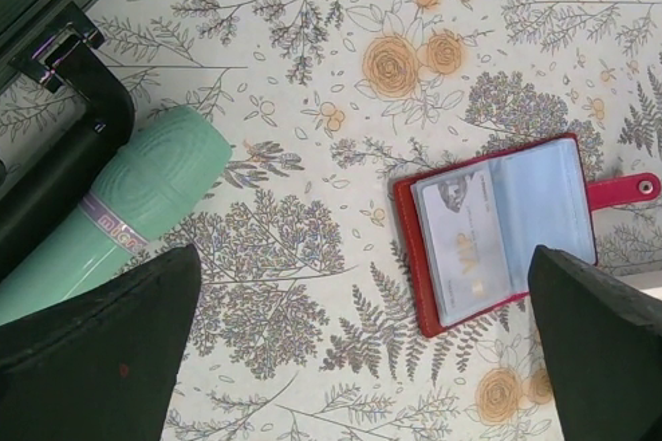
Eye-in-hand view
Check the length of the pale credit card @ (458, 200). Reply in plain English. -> The longest measurement of the pale credit card @ (458, 200) is around 94 mm.
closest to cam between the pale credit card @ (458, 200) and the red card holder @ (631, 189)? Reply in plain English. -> Between the pale credit card @ (458, 200) and the red card holder @ (631, 189), the one that comes first in depth is the pale credit card.
